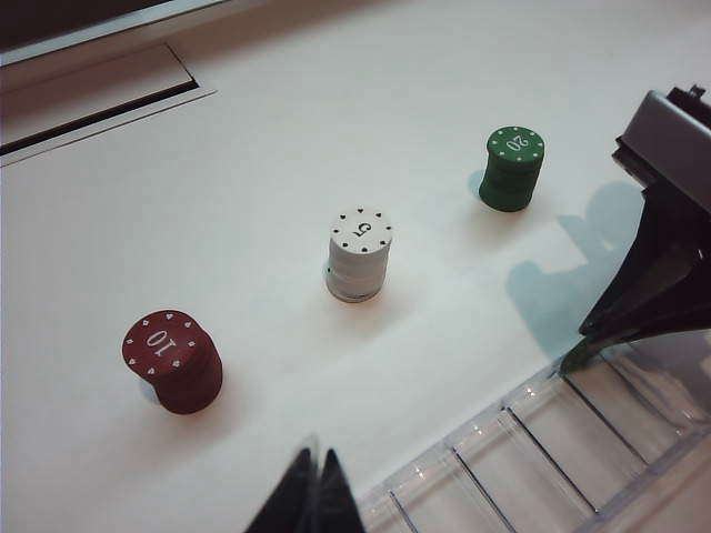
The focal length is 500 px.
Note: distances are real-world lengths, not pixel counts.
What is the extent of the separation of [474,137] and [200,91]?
0.843 ft

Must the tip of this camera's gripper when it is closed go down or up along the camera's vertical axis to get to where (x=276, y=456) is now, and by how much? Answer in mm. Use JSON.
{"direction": "down", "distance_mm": 66}

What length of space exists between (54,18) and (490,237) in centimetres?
46.3

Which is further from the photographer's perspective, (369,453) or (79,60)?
(79,60)

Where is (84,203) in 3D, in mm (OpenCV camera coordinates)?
(-215, -49, 390)

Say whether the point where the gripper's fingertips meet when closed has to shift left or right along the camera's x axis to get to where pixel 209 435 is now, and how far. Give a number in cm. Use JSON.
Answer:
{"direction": "left", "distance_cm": 7.8}

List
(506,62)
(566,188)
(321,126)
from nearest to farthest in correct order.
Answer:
1. (566,188)
2. (321,126)
3. (506,62)

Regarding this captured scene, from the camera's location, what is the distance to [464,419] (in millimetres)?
290

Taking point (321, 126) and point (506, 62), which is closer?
point (321, 126)

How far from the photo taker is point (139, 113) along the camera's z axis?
455mm

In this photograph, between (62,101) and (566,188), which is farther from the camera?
(62,101)

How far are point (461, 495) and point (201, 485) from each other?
0.137 metres

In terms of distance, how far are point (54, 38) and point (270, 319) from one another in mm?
424

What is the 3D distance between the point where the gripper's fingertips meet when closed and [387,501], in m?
0.189

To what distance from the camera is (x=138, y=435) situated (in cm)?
28.5

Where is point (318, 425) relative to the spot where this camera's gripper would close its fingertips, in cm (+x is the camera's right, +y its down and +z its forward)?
(-1.7, 5.2, 19.3)

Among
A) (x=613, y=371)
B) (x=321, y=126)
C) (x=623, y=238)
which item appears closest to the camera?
(x=613, y=371)

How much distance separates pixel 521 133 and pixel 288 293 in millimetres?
199

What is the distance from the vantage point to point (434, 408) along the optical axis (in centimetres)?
29.4

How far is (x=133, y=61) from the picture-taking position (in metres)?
0.502

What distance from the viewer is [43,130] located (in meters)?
0.440

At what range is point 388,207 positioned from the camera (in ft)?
1.277

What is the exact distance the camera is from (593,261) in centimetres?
35.7

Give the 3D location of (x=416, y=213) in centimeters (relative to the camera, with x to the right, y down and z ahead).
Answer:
(3.9, -4.1, 38.4)

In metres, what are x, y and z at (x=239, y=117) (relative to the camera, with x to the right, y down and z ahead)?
(-0.112, -0.135, 0.453)

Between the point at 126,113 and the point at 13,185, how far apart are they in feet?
0.365

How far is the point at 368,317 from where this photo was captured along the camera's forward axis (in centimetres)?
33.1
